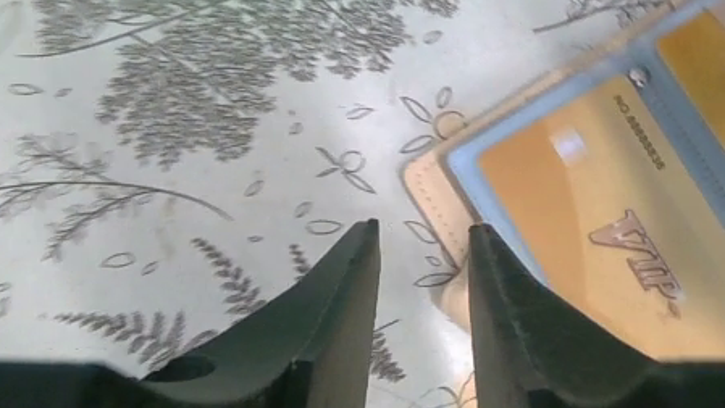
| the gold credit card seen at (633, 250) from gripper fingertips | 0.086 m. |
